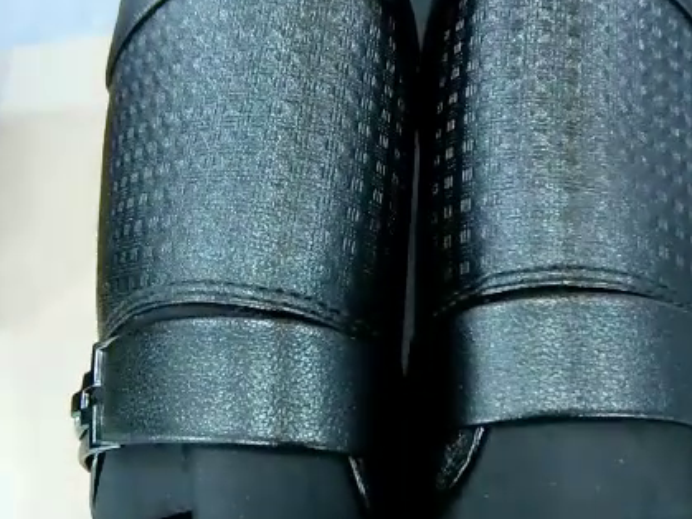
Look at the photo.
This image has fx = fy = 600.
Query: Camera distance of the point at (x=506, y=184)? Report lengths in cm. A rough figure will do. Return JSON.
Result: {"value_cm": 11}
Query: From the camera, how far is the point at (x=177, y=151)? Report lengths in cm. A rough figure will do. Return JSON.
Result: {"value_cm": 11}
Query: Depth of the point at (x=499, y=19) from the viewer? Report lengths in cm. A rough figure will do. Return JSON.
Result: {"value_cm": 11}
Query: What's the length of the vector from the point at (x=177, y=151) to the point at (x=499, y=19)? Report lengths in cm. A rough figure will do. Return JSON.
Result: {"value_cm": 7}
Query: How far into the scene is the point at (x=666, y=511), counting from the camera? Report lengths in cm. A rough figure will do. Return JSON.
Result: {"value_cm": 9}
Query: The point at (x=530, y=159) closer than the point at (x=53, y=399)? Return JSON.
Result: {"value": true}
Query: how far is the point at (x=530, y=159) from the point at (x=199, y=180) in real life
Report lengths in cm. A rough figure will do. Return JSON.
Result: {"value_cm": 6}
